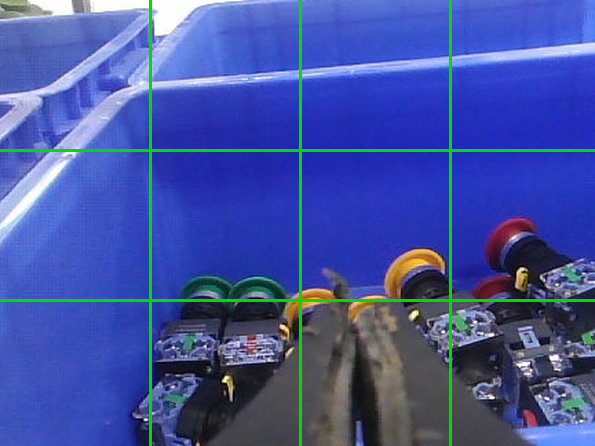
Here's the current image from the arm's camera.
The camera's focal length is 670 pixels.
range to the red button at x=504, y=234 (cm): 41.6
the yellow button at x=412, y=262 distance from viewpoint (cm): 39.7
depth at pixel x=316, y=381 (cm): 9.3
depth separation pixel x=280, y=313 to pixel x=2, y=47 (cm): 29.8
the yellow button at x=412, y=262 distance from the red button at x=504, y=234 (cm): 6.7
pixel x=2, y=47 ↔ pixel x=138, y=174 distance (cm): 41.1
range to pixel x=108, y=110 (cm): 38.7
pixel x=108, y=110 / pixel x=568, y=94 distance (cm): 27.7
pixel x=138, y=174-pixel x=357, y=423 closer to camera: pixel x=357, y=423
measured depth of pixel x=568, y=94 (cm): 41.0
